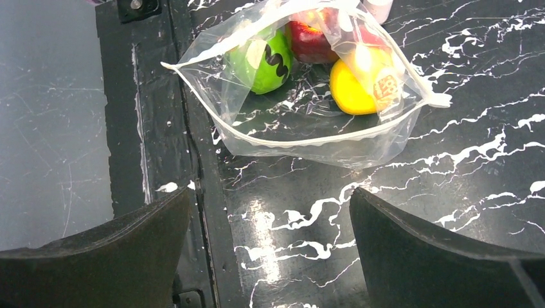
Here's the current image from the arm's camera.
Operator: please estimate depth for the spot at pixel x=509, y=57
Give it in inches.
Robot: The spot at pixel x=509, y=57 sits about 12.7 inches away.
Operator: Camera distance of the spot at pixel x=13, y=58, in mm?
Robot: Close to 467 millimeters.
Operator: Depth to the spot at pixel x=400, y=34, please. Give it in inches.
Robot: Depth: 13.9 inches.
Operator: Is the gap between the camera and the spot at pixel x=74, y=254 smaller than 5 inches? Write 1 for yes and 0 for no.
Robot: 1
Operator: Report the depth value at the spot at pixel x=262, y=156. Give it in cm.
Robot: Estimated at 34.9 centimeters.
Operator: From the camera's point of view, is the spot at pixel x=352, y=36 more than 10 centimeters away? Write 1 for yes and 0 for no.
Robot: 1
